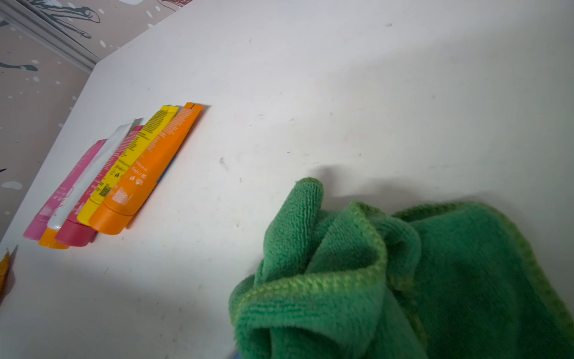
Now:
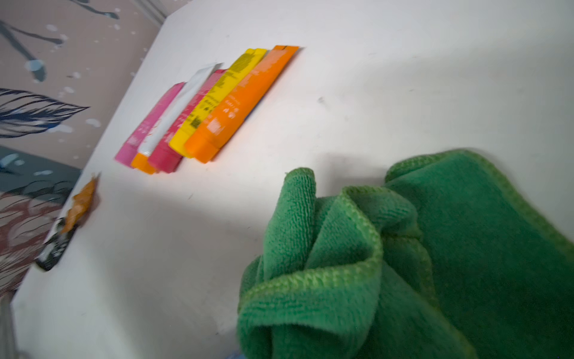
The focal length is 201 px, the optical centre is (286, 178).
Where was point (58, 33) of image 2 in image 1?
out of view
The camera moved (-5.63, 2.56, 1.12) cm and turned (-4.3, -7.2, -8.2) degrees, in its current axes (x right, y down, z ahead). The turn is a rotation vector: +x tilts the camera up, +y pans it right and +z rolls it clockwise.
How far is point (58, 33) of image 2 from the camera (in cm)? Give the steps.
In image 1: out of view, so can't triangulate
Depth ≈ 43.9 cm
